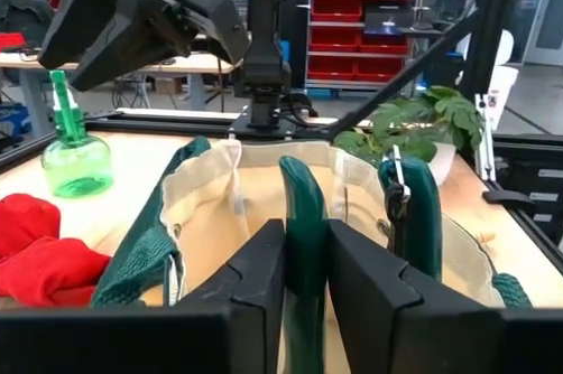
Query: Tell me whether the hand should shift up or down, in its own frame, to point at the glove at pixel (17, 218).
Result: down
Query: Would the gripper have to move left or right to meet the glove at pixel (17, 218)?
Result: left
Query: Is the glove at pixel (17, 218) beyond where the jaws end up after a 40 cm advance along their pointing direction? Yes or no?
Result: no
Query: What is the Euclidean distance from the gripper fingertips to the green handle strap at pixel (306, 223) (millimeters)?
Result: roughly 15 mm
